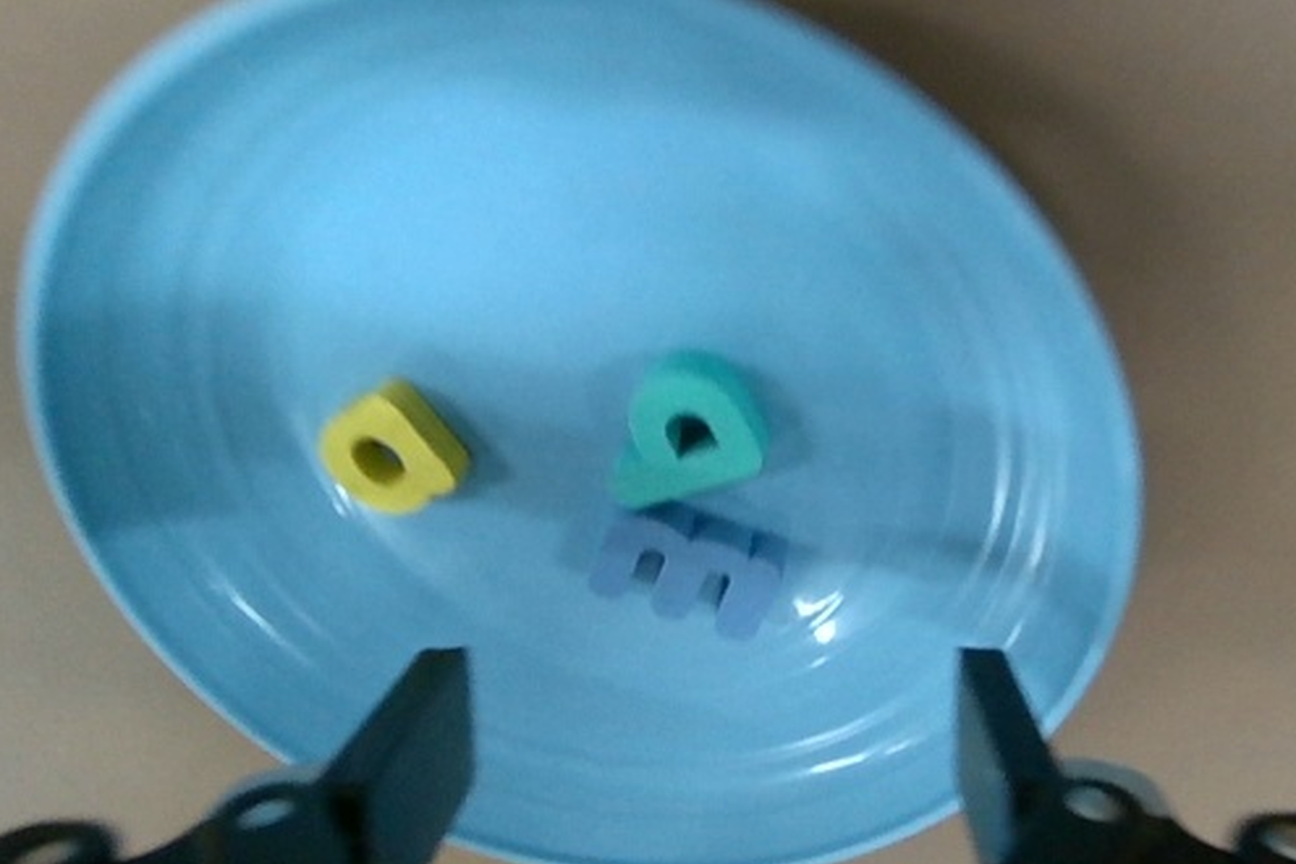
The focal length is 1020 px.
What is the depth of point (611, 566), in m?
0.202
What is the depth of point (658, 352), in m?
0.183
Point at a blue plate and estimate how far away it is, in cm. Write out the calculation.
Pixel: (498, 174)
Opposite edges: (64, 159), (1101, 655)
Apparent size = sqrt((1101 - 64)^2 + (655 - 159)^2) = 1150 px
Real size ≈ 18.9 cm
Distance = focal length * real size / apparent size = 1020 * 18.9 / 1150 = 16.8 cm
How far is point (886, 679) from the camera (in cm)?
20.6
